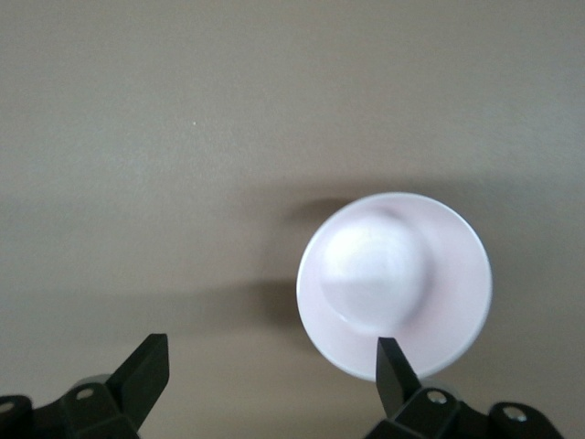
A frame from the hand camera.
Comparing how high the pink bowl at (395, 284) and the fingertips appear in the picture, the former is higher.
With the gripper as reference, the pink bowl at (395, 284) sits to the right.
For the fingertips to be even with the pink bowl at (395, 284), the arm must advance 3.7 in.
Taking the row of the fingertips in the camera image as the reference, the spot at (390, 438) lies below it.
